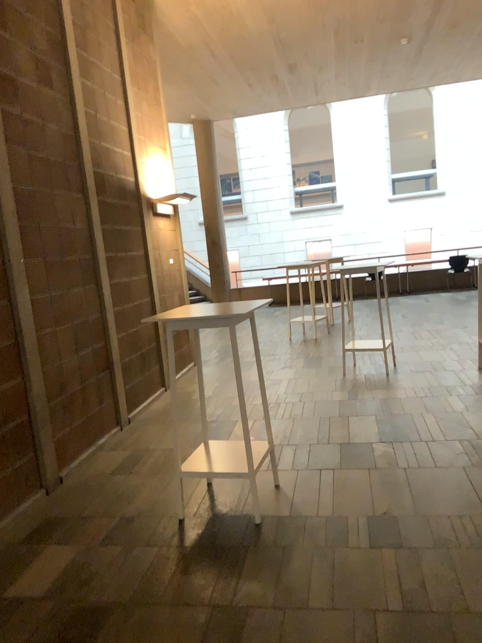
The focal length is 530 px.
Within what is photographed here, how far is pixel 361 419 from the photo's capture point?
172 inches

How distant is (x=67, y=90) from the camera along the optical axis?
14.5ft

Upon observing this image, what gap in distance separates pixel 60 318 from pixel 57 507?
52.6 inches

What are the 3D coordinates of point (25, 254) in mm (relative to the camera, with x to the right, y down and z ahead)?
(-1431, -435, 3500)

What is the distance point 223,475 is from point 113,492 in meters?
0.92

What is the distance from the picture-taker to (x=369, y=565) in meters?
2.44

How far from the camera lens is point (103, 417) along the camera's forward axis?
177 inches

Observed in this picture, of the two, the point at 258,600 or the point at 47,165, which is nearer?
the point at 258,600

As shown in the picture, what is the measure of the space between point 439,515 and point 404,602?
0.75 m

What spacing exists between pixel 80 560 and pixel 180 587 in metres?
0.64

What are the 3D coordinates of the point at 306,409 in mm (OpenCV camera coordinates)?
(578, 807, 4770)

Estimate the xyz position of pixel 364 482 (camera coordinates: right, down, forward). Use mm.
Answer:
(752, 1002, 3268)

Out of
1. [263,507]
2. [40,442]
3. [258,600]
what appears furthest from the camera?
[40,442]

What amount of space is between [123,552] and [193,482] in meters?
0.57

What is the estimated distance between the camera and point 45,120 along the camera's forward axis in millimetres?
3973

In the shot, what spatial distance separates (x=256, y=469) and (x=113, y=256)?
2.79 meters

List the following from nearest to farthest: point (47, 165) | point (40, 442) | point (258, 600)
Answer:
point (258, 600)
point (40, 442)
point (47, 165)

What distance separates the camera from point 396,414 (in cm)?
439

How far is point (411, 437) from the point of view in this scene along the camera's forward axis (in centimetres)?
389

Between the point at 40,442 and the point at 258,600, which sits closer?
the point at 258,600

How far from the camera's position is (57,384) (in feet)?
12.5

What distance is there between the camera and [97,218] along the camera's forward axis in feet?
15.4
